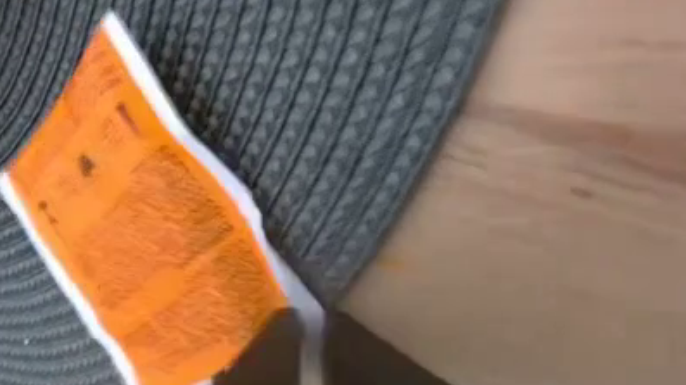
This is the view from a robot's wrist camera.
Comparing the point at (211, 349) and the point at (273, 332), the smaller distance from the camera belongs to the point at (273, 332).
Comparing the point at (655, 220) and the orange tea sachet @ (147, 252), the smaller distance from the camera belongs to the point at (655, 220).
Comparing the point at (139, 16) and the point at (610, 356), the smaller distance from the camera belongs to the point at (610, 356).
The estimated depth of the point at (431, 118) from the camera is 9.0 centimetres.
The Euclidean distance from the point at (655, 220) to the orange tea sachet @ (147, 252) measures 9.1 centimetres.
